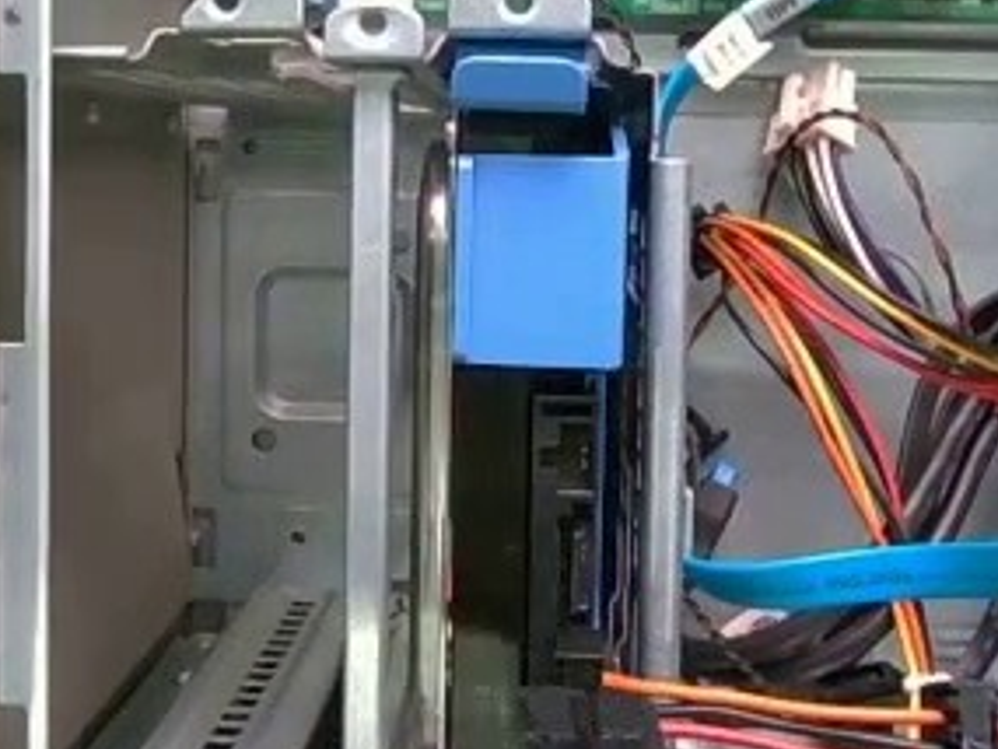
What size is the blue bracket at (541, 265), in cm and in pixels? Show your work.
Real span ~ 2.6 cm
Endpoints: (541, 155), (541, 365)
Span in the image = 365 - 155 = 210 px
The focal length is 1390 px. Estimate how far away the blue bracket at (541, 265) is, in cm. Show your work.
Distance from the camera = focal length * real span / span in the image = 1390 * 2.6 / 210 = 17.2 cm
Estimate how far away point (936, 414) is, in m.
0.271
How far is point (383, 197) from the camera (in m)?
0.177
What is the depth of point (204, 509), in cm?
33.4
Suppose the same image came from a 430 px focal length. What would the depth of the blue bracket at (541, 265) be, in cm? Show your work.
Distance from the camera = focal length * real span / span in the image = 430 * 2.6 / 210 = 5.3 cm
